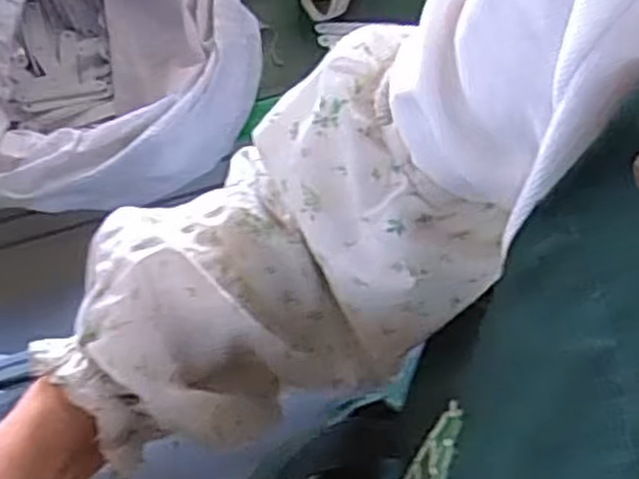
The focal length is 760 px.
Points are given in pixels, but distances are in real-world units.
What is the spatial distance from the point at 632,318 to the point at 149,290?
0.19 metres

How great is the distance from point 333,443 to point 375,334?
94 mm

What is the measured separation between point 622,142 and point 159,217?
0.24 m

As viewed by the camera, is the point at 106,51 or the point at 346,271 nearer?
the point at 346,271

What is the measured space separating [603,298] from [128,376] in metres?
0.18

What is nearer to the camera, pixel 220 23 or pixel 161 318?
pixel 161 318

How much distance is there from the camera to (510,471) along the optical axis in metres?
0.24

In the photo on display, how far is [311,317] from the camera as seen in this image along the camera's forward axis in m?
0.38

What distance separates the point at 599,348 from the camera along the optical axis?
21.6 cm

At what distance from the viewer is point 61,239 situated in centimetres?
73.3

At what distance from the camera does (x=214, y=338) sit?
343 millimetres

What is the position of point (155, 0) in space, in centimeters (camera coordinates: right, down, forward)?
(-15.8, -23.1, 71.1)

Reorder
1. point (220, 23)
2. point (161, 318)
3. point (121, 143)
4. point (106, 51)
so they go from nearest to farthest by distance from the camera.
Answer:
point (161, 318) < point (121, 143) < point (220, 23) < point (106, 51)

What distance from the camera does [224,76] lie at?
0.65 m

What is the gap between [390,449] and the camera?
40.4 cm

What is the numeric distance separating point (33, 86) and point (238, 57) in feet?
0.69

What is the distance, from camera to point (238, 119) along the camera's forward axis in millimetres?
690

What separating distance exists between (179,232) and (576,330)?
0.20 m

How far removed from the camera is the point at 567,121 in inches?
8.90

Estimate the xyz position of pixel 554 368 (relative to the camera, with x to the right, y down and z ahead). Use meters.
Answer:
(0.061, 0.035, 0.232)

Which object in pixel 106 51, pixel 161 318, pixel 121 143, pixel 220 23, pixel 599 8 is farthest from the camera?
pixel 106 51

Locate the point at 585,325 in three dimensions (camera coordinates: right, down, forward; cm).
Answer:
(6.6, 2.2, 22.3)

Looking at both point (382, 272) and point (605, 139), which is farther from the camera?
point (382, 272)
